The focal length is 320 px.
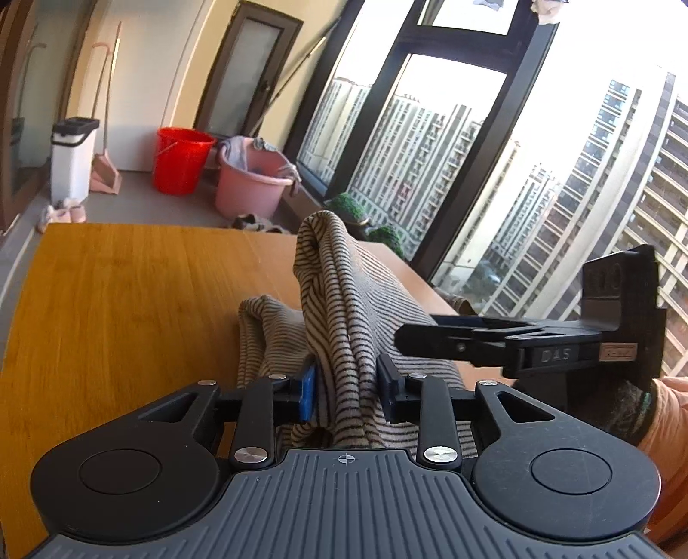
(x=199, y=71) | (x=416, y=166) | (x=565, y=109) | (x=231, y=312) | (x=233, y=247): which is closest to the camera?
(x=231, y=312)

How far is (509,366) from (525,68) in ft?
3.490

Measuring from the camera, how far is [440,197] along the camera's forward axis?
1127 millimetres

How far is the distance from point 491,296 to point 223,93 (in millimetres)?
1787

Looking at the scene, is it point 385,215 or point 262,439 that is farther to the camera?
point 385,215

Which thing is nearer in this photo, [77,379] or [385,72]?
[77,379]

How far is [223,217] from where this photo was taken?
4.951 feet

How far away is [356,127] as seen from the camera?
142.6 centimetres

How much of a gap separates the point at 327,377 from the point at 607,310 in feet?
0.606

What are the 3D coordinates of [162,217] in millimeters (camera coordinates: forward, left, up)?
(1288, 836, 304)

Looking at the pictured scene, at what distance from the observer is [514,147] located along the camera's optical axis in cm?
88.2

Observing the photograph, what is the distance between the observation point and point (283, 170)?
1.618 meters

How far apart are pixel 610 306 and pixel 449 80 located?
124.0cm

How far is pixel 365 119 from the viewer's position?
4.561 ft

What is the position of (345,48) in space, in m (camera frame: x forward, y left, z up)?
(1.589, -0.004, 1.443)

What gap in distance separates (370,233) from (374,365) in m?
1.177

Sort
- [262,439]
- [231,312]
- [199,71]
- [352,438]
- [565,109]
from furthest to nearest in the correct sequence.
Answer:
1. [199,71]
2. [565,109]
3. [231,312]
4. [352,438]
5. [262,439]

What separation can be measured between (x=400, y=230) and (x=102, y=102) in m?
1.640

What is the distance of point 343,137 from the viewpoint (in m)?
1.620

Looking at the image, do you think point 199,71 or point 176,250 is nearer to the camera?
point 176,250

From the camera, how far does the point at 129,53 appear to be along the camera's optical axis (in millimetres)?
1075

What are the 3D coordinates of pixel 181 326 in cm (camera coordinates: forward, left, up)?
(23.2, 13.0, -3.4)

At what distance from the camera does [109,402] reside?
0.497 feet
